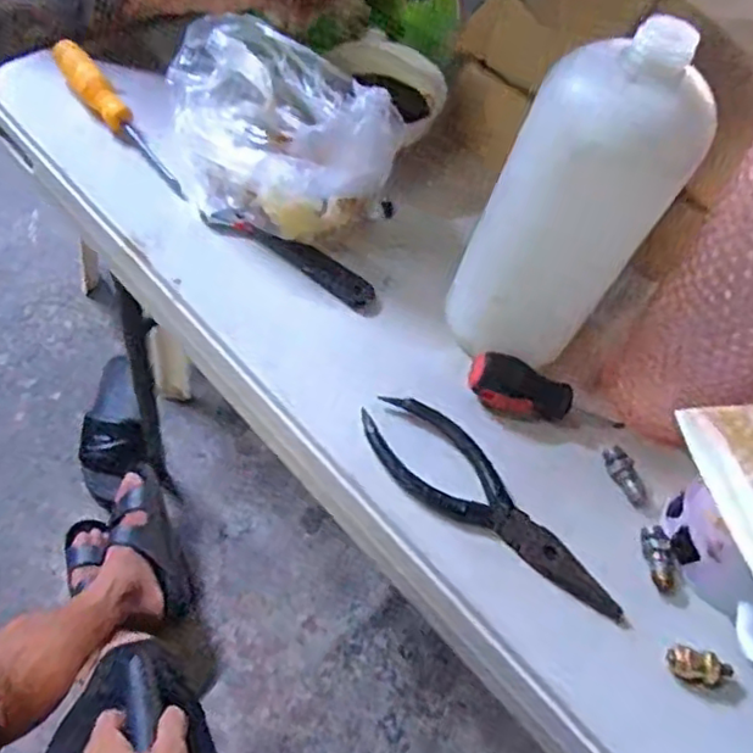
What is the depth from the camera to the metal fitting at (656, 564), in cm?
39.5
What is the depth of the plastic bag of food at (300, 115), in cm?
51.0
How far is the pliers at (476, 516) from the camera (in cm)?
40.7
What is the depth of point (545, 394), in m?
0.423
